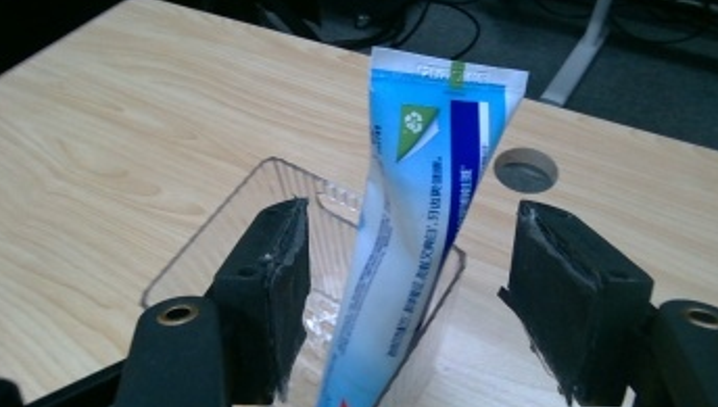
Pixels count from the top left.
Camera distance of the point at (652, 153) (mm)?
Somewhere near 354 millimeters.
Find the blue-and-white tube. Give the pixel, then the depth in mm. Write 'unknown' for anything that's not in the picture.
(414, 241), 144 millimeters
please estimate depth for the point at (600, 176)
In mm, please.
About 344 millimeters.
